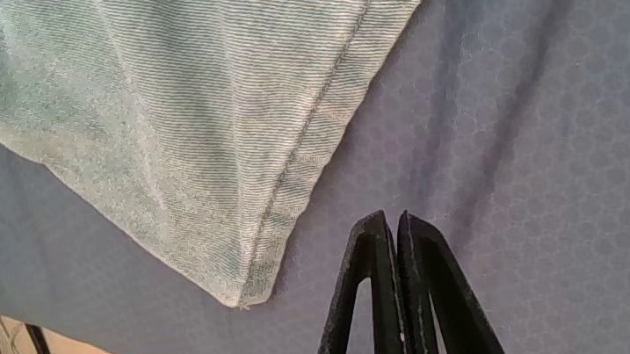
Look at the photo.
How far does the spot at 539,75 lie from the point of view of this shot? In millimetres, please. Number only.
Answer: 195
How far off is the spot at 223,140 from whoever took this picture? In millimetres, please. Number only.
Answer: 255
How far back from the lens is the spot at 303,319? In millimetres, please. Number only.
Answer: 278
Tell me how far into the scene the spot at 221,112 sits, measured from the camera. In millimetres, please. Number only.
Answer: 251
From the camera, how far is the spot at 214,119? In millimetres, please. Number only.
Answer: 253
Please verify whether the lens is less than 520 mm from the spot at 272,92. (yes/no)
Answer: Yes.
